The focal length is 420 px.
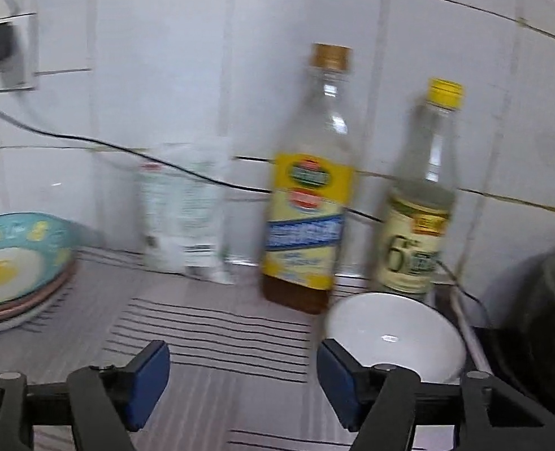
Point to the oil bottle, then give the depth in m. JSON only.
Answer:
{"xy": [307, 208], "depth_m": 0.394}

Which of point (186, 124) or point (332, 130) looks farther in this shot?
point (186, 124)

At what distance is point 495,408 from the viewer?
80 mm

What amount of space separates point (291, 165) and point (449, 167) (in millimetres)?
150

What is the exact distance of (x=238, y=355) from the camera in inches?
14.70

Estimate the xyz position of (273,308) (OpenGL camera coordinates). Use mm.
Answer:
(-3, -89, -442)

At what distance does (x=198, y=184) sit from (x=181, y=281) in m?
0.115

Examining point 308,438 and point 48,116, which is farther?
point 48,116

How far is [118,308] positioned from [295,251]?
192 mm

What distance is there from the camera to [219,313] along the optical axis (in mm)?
423

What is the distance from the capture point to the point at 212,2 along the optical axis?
38.3 cm

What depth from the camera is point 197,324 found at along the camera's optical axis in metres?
0.405

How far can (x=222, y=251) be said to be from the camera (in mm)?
464

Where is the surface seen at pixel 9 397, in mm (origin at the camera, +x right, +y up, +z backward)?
(-56, -36, -70)

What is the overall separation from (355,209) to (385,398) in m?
0.404

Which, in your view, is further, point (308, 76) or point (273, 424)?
point (308, 76)

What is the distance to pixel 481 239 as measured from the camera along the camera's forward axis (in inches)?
19.13

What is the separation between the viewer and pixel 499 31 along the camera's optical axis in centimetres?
37.3
